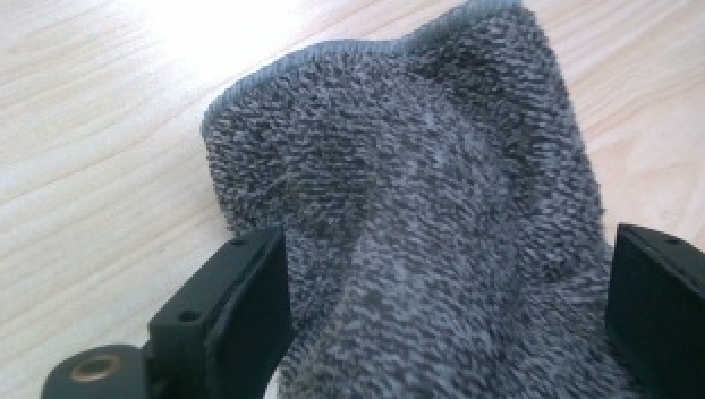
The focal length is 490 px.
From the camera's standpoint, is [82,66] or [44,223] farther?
[82,66]

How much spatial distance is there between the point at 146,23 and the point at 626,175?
18.6cm

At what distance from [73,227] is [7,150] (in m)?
0.039

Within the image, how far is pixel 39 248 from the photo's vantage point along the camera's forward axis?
0.150 meters

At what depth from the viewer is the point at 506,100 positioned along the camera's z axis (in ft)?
0.318

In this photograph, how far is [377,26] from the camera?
0.201m

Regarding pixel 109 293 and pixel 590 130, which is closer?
pixel 109 293

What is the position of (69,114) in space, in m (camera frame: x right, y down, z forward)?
(-0.094, -0.028, 0.176)

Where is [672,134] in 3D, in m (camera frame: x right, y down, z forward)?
(0.118, -0.024, 0.172)

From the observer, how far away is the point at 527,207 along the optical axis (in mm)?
95

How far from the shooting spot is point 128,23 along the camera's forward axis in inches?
7.85

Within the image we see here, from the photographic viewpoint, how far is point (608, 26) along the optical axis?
20.4 centimetres

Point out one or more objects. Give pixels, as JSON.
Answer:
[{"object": "sock", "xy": [431, 250]}]

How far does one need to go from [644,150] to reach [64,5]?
0.225 meters

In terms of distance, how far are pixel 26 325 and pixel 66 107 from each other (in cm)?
7.6

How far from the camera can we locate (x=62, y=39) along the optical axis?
19.4 centimetres

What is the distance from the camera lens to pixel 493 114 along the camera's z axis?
0.099 m

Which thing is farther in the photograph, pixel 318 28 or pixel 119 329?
pixel 318 28
